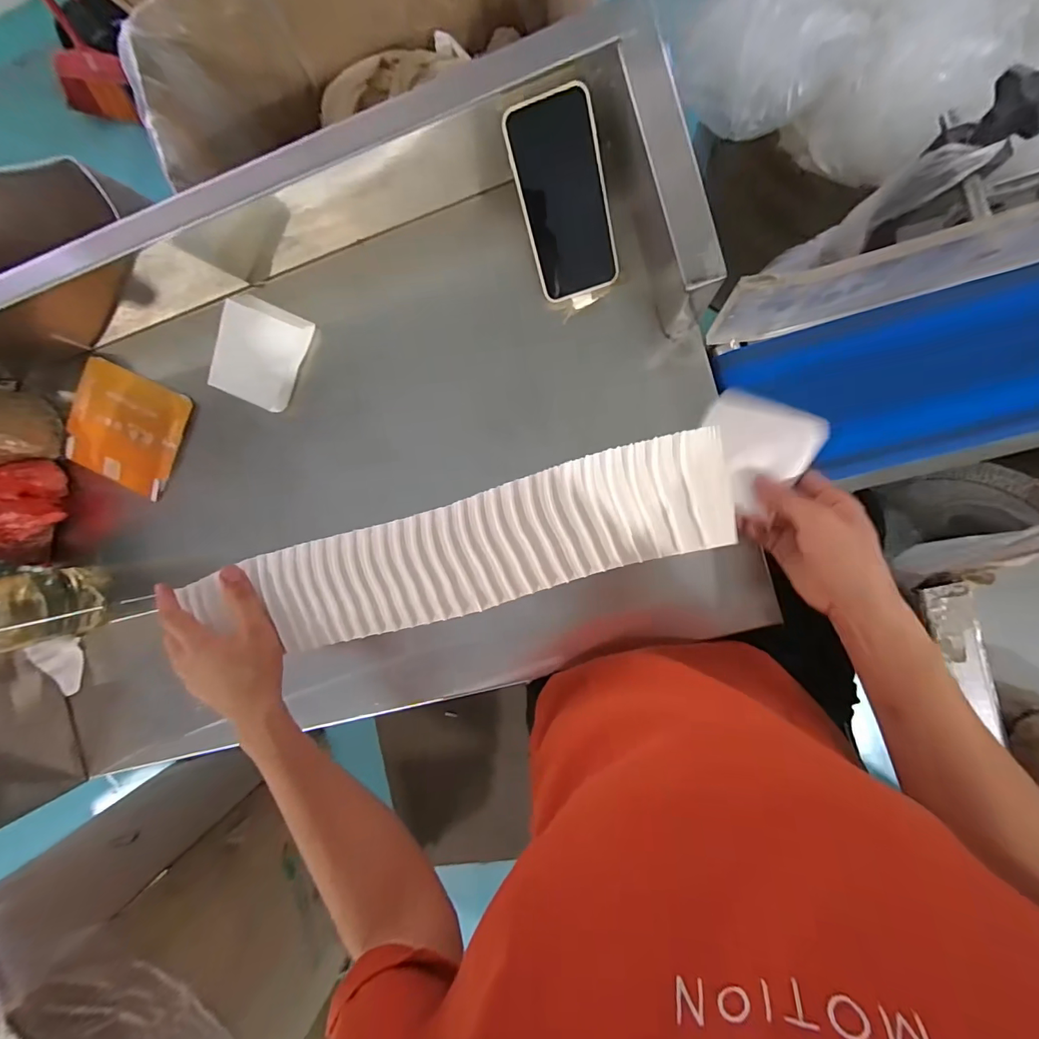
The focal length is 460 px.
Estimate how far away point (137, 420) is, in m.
0.524
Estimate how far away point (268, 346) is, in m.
0.484
